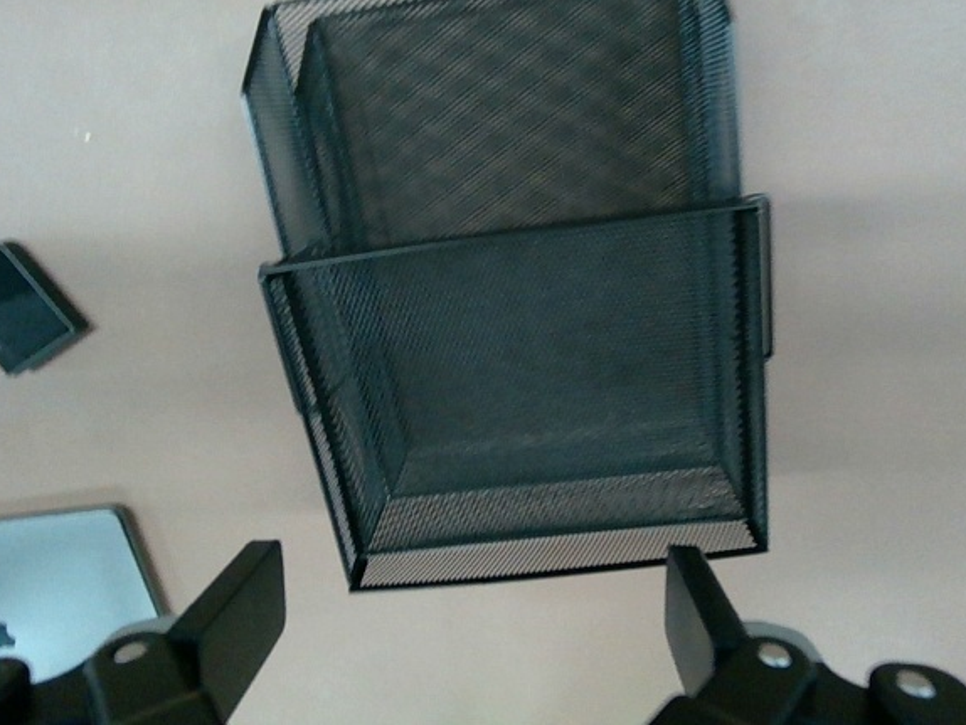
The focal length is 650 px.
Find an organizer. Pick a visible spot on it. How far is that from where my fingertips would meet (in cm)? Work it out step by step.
Where the fingertips would meet: at (481, 561), depth ≈ 16.4 cm
Organizer: at (517, 291), depth ≈ 47.5 cm
Forward = object depth - fingertip depth = 47.5 - 16.4 = 31.1 cm
Right of the fingertips ≈ 0.6 cm
Down from the fingertips ≈ -8.3 cm
Distance = √(forward² + right² + down²) = √(31.1² + 0.6² + (-8.3)²) = 32.2 cm
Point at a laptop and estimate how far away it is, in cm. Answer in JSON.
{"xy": [66, 577], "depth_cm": 56.4}
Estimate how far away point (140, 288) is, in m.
0.489
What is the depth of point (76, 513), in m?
0.544
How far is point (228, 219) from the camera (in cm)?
47.1
